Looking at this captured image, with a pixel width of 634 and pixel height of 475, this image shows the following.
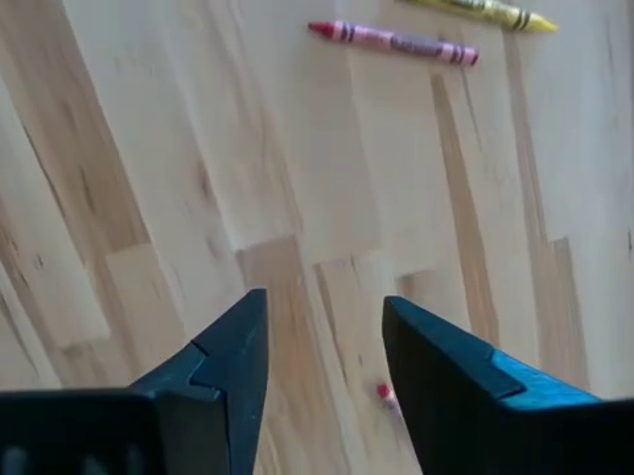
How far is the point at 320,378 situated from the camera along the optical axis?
11.26 inches

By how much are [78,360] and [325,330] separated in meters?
0.16

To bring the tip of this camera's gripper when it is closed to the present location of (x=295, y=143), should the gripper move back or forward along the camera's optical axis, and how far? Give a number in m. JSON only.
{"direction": "forward", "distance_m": 0.134}

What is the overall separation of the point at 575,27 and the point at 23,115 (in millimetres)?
307

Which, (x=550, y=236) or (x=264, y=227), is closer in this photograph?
(x=264, y=227)

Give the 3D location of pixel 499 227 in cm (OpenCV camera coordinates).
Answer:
(11.3, -0.6, 27.2)

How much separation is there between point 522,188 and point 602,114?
0.06 metres

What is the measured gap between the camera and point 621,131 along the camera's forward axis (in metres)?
0.26

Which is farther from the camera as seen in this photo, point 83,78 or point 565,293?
point 565,293

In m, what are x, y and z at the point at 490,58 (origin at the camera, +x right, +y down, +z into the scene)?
(0.096, -0.100, 0.244)

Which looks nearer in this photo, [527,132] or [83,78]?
[83,78]

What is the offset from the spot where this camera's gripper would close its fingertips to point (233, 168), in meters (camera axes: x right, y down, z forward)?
(-0.053, -0.058, 0.133)

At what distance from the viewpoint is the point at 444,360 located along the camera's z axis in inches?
2.93

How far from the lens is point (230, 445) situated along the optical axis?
0.215 feet

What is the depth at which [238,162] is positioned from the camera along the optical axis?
0.24 m

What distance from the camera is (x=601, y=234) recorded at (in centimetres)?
28.0

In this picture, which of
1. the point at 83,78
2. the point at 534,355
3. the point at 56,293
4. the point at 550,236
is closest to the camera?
the point at 83,78

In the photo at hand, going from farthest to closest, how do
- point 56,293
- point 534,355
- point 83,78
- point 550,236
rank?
point 534,355
point 550,236
point 56,293
point 83,78

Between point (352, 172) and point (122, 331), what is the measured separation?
17.2 cm

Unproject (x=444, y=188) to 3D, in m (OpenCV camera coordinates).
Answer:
(0.075, -0.030, 0.261)

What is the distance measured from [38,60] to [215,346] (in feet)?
0.73

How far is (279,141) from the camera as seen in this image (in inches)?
9.53

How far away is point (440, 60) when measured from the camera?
0.24 m

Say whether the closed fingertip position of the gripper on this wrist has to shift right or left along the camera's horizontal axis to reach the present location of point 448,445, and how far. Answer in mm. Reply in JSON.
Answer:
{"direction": "right", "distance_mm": 17}

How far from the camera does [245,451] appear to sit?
0.253ft

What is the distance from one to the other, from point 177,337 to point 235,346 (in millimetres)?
211

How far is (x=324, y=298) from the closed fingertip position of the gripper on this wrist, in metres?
0.16
